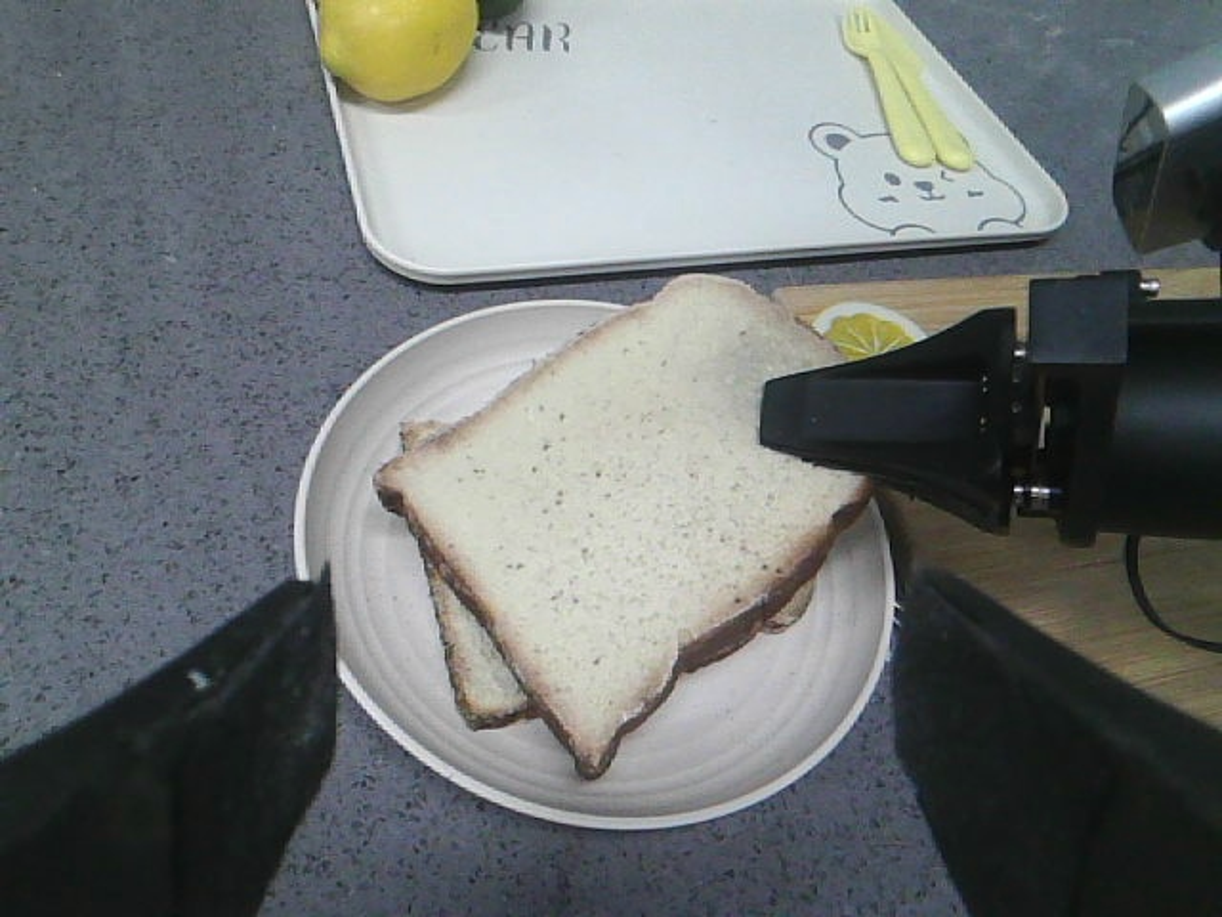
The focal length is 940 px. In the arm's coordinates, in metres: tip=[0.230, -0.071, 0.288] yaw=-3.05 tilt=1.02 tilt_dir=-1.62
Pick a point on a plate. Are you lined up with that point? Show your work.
Plate: pixel (718, 746)
Spot straight below the gripper: below the picture
Offset right in the picture ≈ 0.079 m
Offset up in the picture ≈ 0.054 m
Picture right, in the arm's axes = (cos(yaw), sin(yaw)) = (cos(-3.05), sin(-3.05)) = (-0.996, -0.091)
Picture up, in the arm's axes = (-sin(yaw), cos(yaw)) = (0.091, -0.996)
Move = offset right * picture right + offset up * picture up = 0.079 * (-0.996, -0.091) + 0.054 * (0.091, -0.996) = (-0.074, -0.061) m
Goal = tip + move = (0.230, -0.071) + (-0.074, -0.061) = (0.156, -0.132) m
Length of the move = sqrt((-0.074)^2 + (-0.061)^2) = 0.096 m
Lined up (within 0.02 m)? 0.096 >= 0.02, so no
